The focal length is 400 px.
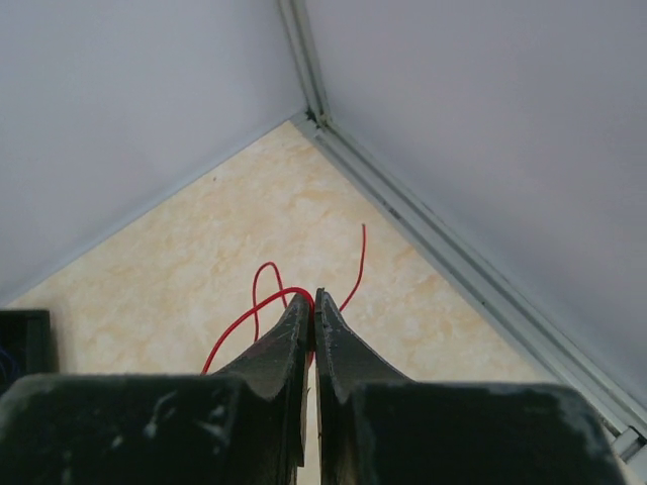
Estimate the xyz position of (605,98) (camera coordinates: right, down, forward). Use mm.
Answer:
(187, -98, 260)

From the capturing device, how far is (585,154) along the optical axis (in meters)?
0.30

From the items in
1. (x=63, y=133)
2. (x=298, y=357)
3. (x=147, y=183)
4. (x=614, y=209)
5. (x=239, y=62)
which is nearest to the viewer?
(x=298, y=357)

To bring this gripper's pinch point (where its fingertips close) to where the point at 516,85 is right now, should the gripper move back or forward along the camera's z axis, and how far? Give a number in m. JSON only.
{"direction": "forward", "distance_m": 0.166}

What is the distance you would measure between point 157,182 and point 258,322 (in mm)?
309

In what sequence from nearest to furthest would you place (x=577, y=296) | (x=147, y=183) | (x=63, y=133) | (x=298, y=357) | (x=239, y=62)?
(x=298, y=357) → (x=577, y=296) → (x=63, y=133) → (x=239, y=62) → (x=147, y=183)

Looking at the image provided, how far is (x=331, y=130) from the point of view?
0.69 meters

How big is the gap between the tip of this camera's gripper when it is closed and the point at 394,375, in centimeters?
7.7

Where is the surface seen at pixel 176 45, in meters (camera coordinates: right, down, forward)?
(-0.198, -0.269, 0.528)

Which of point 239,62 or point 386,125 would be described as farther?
point 239,62

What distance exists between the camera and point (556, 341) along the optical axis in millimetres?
451

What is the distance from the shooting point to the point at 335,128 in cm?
68.8

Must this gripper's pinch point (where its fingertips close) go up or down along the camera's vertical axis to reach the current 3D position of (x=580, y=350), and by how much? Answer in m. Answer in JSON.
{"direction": "down", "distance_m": 0.098}

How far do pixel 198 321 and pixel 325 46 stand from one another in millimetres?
431

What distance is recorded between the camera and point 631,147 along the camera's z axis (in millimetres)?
264

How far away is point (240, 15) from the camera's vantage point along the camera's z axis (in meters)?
0.55

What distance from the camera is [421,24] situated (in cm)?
36.7

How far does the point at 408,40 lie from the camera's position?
0.40 meters

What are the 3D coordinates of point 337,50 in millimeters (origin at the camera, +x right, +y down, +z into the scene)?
(19, -270, 544)

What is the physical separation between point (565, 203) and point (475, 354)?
20.1cm

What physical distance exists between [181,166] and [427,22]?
455 millimetres

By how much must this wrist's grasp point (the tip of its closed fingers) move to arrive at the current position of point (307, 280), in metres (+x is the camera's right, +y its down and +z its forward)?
(-0.018, 0.027, 0.396)

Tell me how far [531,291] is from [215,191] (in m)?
0.49

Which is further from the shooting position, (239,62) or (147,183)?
(147,183)

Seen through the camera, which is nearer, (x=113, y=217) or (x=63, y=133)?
(x=63, y=133)

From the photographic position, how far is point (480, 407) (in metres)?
0.03

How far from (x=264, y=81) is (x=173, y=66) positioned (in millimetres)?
148
